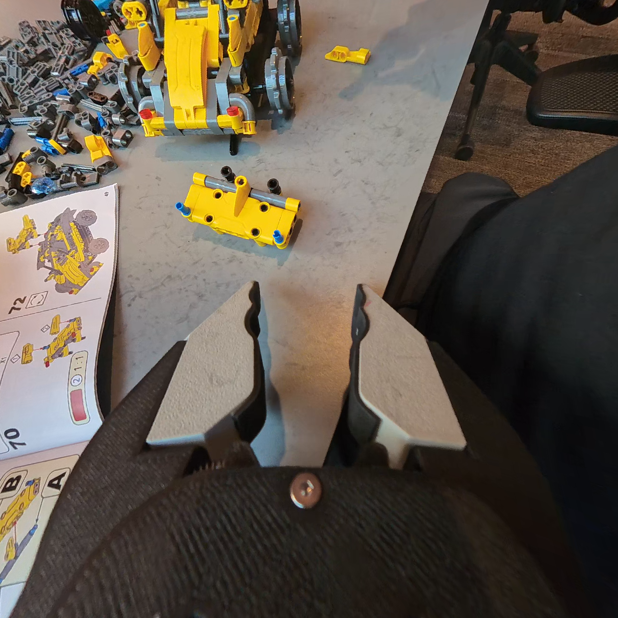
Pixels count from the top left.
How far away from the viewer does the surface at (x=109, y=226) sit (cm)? 19.0
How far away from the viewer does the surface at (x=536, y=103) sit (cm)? 25.8
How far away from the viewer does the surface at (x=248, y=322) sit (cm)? 10.2
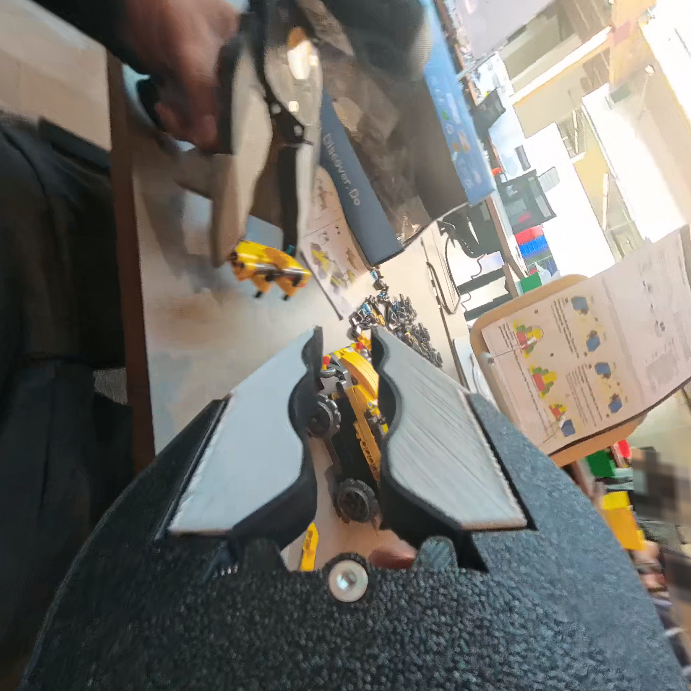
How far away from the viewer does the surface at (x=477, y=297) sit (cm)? 241.9
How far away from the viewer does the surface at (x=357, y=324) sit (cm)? 41.8
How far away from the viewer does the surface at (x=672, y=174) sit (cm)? 485.7
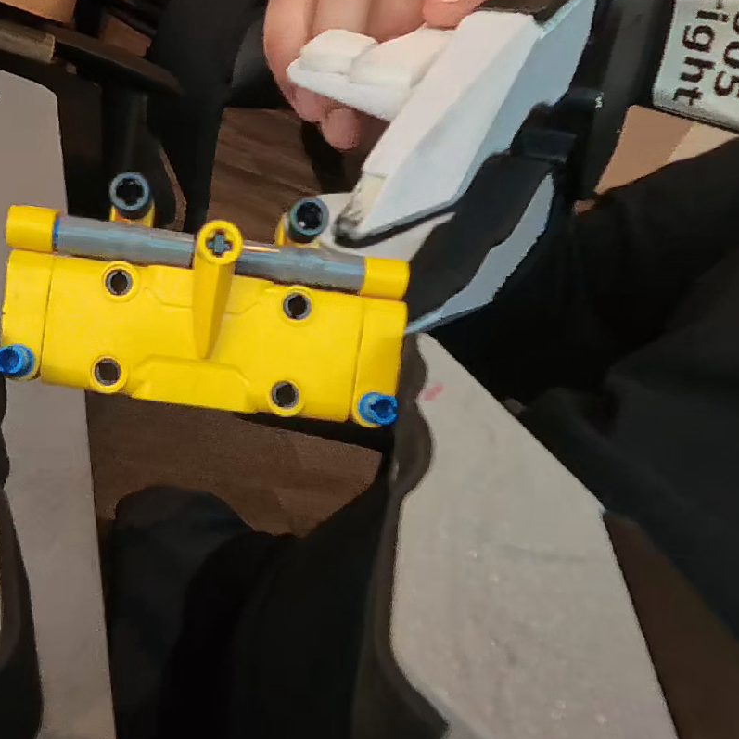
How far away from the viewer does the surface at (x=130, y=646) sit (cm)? 28.4
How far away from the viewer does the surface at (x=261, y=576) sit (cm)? 30.8
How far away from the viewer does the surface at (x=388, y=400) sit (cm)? 13.6
